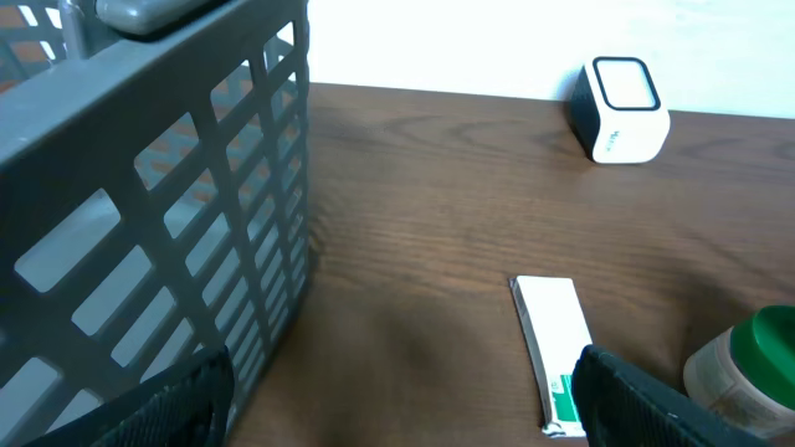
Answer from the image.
[request] left/right distance from the fingertips to the green lid
A: 233mm to the left
B: 233mm to the right
[reply] B
[request] How deep is the green lid relative to the fingertips, in the gripper's pointing direction?
A: 33mm
B: 17mm
C: 65mm
D: 128mm
[reply] D
